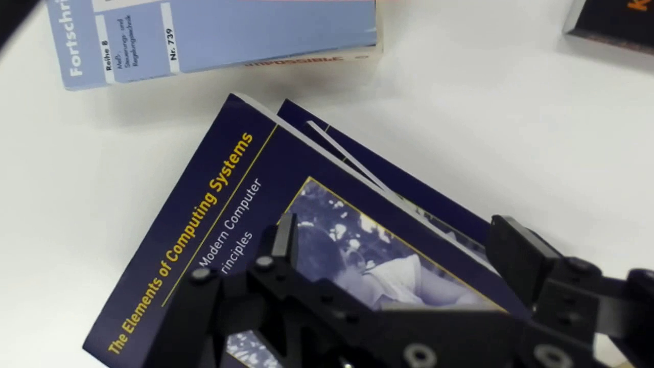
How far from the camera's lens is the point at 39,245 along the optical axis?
290 millimetres

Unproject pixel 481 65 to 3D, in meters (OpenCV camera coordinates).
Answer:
(0.103, -0.076, 0.226)

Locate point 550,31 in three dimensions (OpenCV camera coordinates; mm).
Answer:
(143, -95, 218)

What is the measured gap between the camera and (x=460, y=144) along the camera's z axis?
0.771 ft

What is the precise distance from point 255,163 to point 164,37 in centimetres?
10.0

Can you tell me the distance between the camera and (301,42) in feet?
0.687

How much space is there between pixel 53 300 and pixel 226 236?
0.198m

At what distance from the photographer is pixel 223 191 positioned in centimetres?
21.2

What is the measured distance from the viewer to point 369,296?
206 mm

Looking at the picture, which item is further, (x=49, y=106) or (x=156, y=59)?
(x=49, y=106)

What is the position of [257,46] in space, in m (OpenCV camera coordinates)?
(-0.039, -0.084, 0.213)

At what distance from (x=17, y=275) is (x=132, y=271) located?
0.504ft

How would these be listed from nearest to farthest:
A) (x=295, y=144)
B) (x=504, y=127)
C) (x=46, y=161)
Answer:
(x=295, y=144) < (x=504, y=127) < (x=46, y=161)

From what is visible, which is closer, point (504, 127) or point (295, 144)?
point (295, 144)

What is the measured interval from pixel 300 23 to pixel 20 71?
9.04 inches

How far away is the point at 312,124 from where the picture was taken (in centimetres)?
22.2

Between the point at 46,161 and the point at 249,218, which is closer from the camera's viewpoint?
the point at 249,218

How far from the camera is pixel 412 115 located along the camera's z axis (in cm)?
23.6

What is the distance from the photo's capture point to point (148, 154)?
10.48 inches

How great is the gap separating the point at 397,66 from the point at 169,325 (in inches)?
8.08

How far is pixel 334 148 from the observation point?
222mm

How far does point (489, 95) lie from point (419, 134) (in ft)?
0.164

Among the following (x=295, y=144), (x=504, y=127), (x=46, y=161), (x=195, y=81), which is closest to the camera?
(x=295, y=144)
